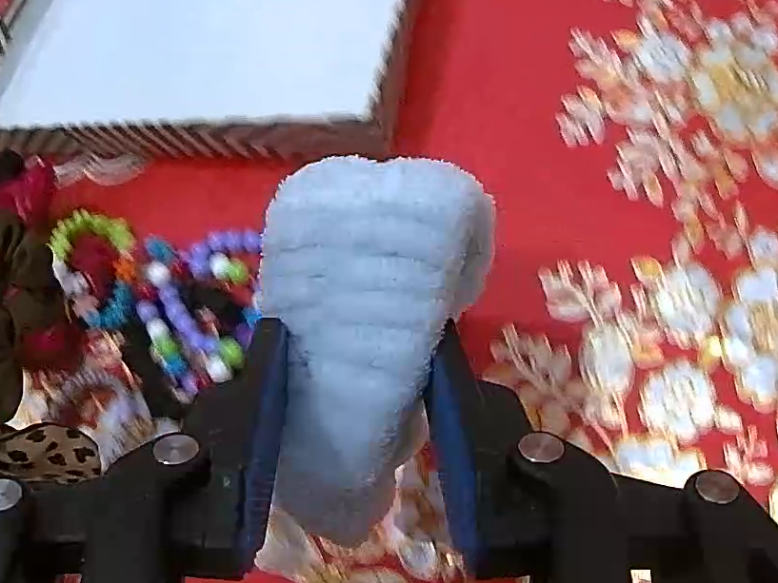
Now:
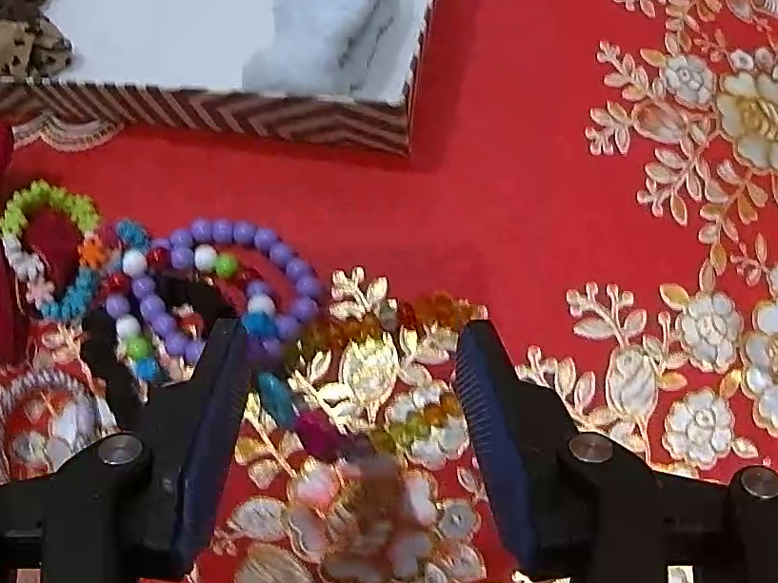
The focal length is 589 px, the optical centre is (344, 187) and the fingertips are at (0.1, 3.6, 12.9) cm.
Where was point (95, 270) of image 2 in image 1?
[130, 283]
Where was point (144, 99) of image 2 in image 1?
[162, 134]
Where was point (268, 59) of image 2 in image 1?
[261, 88]
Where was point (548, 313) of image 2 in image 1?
[522, 295]
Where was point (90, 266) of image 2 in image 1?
[126, 280]
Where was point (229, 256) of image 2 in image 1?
[240, 262]
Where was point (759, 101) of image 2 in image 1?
[737, 70]
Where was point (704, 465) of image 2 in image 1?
[684, 439]
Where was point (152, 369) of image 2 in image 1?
[179, 364]
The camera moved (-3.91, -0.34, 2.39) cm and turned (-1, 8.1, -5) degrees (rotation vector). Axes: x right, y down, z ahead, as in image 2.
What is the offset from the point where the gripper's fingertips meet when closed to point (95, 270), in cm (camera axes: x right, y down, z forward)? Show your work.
Same point in image 1: (130, 283)
Lens distortion: noticeable, but triangulation still works here
Without the rotation = (130, 283) rotated by (1, -8.1, 5) degrees = (23, 254)
Parallax in x = 23 − 95 = -72 px
Pixels from centre = 23 − 344 = -321 px
Depth = (focal length × move right − pixels from centre × move ahead) / parallax = (589 × (-3.91) − (-321) × 2.39) / (-72) = (-2302.99 − (-767.19)) / (-72) = -1535.8 / (-72) = 21.3 cm
Right of the camera ≈ -9.6 cm
Down from the camera ≈ 3.2 cm
Offset = (right, down, depth) − fingertips = (-9.6, 3.2, 21.3) − (0.1, 3.6, 12.9) = (-9.7, -0.4, 8.4) cm
Between the fingers? no
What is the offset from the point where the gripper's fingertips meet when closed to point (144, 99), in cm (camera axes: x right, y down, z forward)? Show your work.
Same point in image 1: (162, 134)
Lens distortion: small
Without the rotation = (162, 134) rotated by (1, -8.1, 5) degrees = (72, 100)
Parallax in x = 72 − 144 = -72 px
Pixels from centre = 72 − 344 = -272 px
Depth = (focal length × move right − pixels from centre × move ahead) / parallax = (589 × (-3.91) − (-272) × 2.39) / (-72) = (-2302.99 − (-650.08)) / (-72) = -1652.91 / (-72) = 23.0 cm
Right of the camera ≈ -8.2 cm
Down from the camera ≈ -3.6 cm
Offset = (right, down, depth) − fingertips = (-8.2, -3.6, 23.0) − (0.1, 3.6, 12.9) = (-8.3, -7.2, 10.1) cm
Between the fingers? no
